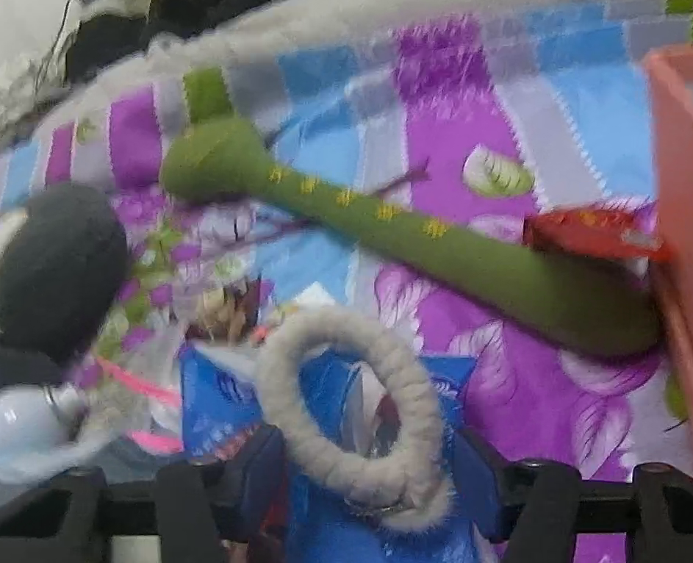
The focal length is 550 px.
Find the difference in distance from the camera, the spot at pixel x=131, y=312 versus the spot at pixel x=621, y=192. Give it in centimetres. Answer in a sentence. Behind the spot at pixel x=621, y=192, at a greater camera distance, sits the spot at pixel x=131, y=312, by 7.3 cm.
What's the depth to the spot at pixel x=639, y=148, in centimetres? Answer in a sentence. Along the camera's viewing axis, the spot at pixel x=639, y=148 is 30.0 cm out.
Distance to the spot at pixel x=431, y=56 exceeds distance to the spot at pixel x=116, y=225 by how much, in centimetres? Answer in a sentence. The difference in camera distance, the spot at pixel x=431, y=56 minus the spot at pixel x=116, y=225, is 6.1 cm.
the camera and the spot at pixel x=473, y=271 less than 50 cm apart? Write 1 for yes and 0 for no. 1
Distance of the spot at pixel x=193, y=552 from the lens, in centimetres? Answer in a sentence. The distance from the camera to the spot at pixel x=193, y=552 is 6.3 cm.
